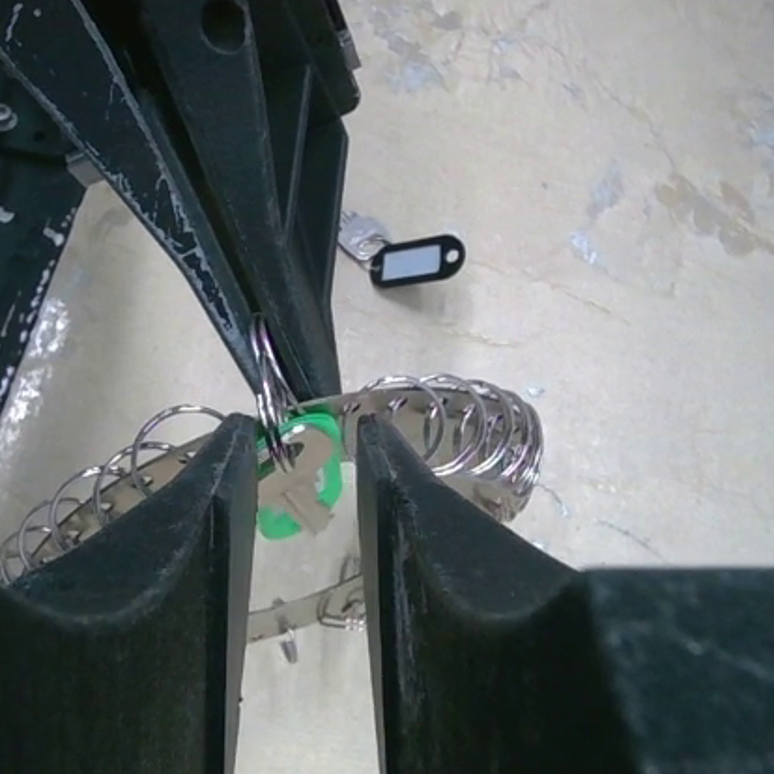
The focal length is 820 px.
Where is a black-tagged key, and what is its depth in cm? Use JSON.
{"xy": [414, 262], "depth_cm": 37.2}
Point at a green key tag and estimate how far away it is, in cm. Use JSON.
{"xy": [275, 524], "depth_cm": 18.1}
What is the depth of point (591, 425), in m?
0.361
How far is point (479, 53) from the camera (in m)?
0.460
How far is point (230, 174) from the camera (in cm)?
15.3
